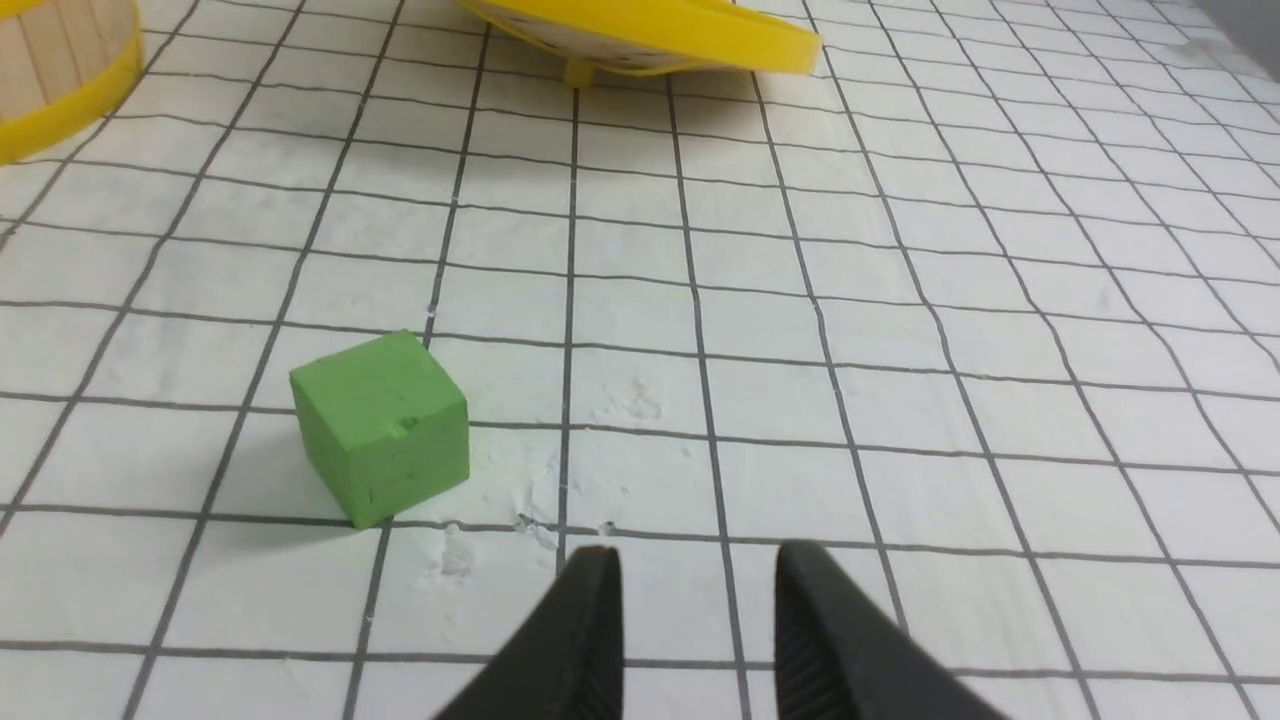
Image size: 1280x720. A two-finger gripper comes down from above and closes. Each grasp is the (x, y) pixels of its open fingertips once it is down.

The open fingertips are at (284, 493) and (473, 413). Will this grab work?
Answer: Yes

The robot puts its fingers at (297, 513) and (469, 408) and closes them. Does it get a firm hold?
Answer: Yes

